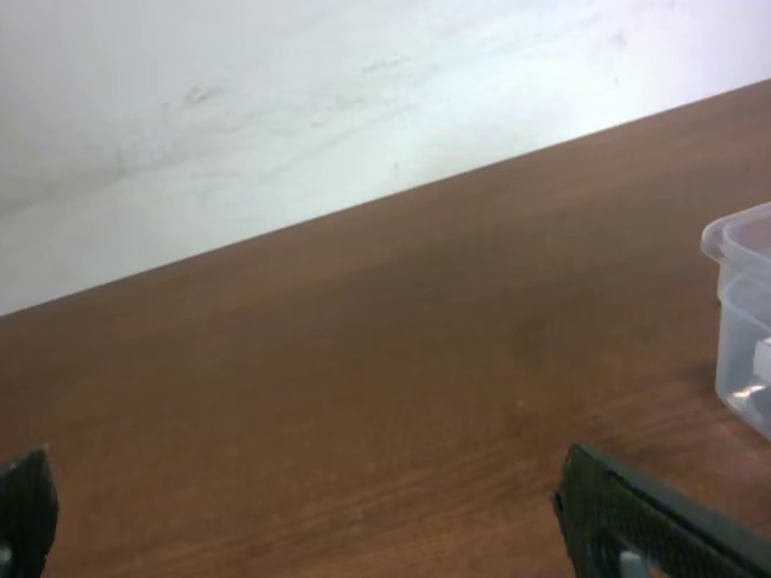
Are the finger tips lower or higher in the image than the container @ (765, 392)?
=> In the image, the finger tips appear lower than the container @ (765, 392).
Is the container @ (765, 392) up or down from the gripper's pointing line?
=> You'd move down.
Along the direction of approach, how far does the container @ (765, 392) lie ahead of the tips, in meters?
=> 0.127 meters in the pointing direction.
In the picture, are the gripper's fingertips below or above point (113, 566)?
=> In the picture, the gripper's fingertips are above point (113, 566).
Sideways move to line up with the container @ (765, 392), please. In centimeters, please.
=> About 21.5 centimeters to the right.
